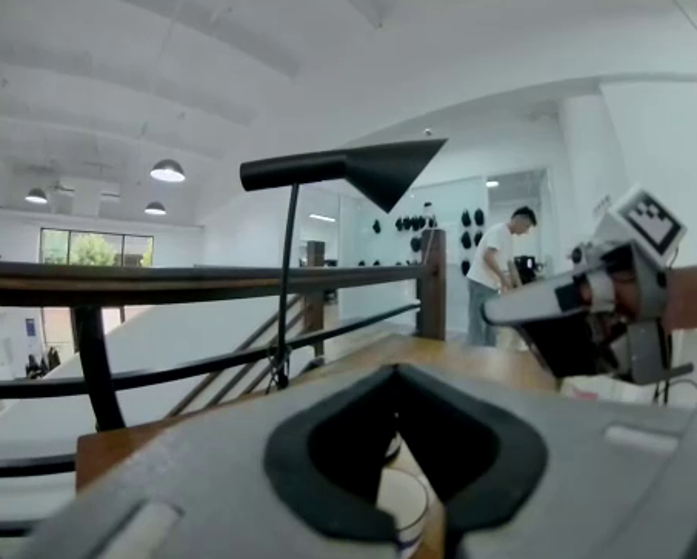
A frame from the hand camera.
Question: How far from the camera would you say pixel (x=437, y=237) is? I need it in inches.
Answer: 62.1

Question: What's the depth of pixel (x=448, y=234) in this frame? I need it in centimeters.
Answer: 337.6

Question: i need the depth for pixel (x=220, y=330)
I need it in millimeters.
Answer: 2035

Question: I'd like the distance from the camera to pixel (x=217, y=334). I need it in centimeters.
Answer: 201.3

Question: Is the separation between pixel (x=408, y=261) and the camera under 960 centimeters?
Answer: yep

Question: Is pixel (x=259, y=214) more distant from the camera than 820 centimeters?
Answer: nope

